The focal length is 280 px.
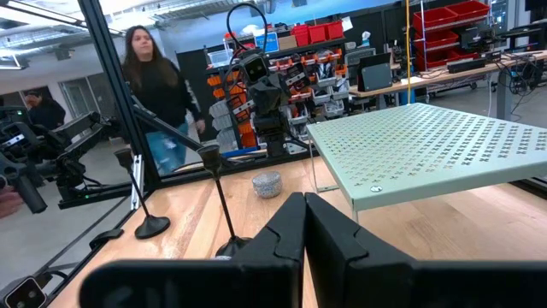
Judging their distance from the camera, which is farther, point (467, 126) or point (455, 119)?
point (455, 119)

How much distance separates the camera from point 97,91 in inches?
155.43

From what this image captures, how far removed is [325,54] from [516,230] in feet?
7.034

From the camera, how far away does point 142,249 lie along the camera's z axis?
485mm

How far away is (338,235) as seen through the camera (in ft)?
0.227

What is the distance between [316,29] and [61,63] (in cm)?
368.2

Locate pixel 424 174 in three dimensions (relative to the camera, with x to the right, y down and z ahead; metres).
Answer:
(0.129, 0.016, 0.237)

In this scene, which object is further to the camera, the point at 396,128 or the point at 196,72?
the point at 196,72

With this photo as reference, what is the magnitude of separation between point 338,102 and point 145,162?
1.865 metres

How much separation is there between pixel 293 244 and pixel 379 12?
4.345 metres

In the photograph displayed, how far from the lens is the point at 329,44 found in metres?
2.225

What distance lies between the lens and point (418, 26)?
3579 millimetres

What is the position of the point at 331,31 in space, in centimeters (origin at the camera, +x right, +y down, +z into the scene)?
(45.3, -100.6, 222.8)

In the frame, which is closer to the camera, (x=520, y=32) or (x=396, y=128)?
(x=396, y=128)

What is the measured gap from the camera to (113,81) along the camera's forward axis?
67.6 centimetres

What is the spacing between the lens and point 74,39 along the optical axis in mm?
3776

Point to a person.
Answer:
[163, 95]

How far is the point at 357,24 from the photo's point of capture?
3737 mm
